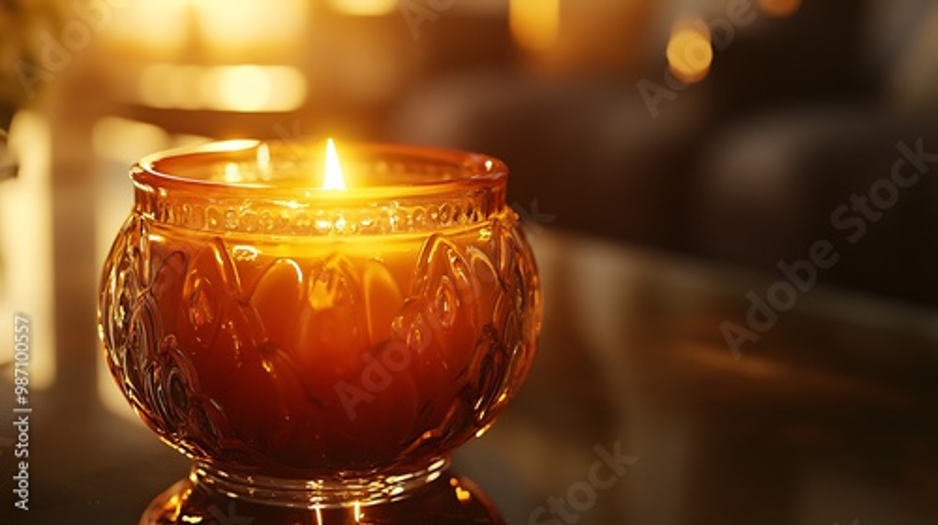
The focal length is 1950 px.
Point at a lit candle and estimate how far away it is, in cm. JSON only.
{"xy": [319, 306], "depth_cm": 44.2}
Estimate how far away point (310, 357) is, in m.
0.44
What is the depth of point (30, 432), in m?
0.52
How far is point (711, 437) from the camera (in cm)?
53.2
